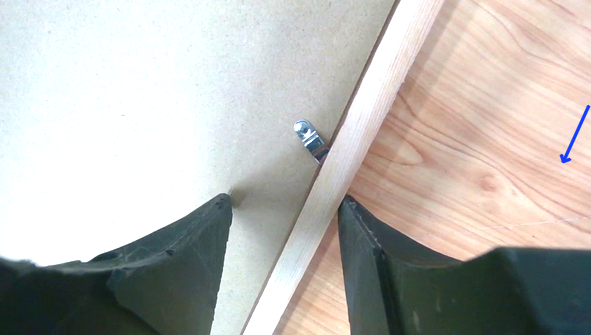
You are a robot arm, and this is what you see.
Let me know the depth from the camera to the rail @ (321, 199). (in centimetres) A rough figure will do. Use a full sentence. The rail @ (321, 199) lies at roughly 13 cm from the camera.
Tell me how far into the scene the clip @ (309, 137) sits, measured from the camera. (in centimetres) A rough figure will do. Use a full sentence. The camera is separated from the clip @ (309, 137) by 14 cm.
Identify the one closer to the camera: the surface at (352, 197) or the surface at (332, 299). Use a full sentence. In the depth comparison of the surface at (352, 197) and the surface at (332, 299), the closer one is the surface at (352, 197).
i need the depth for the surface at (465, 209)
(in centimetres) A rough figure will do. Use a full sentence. From where the picture was taken, the surface at (465, 209) is about 14 cm away.
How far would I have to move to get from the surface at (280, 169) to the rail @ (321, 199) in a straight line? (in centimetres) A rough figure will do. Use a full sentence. The straight-line distance between the surface at (280, 169) and the rail @ (321, 199) is 3 cm.
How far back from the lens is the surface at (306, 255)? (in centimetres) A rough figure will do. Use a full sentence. The picture puts the surface at (306, 255) at a depth of 14 cm.
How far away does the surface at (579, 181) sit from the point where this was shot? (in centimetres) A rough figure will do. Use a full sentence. The distance from the camera to the surface at (579, 181) is 13 cm.
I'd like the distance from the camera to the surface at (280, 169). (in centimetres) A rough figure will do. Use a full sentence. The distance from the camera to the surface at (280, 169) is 15 cm.
